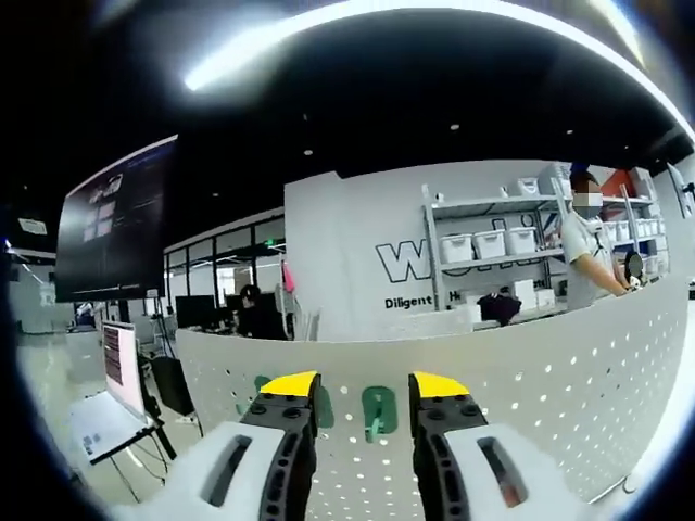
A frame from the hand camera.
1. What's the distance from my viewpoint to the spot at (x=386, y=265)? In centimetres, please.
Roughly 269.0 centimetres.
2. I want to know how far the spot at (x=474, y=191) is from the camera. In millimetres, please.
Roughly 2465 millimetres.
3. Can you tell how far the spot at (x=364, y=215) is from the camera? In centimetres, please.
Looks like 277.8 centimetres.
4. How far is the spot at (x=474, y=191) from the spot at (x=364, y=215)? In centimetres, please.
140.6 centimetres or so.
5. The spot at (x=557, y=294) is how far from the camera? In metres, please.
Close to 2.046 metres.
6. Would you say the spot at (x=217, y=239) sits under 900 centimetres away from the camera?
Yes.
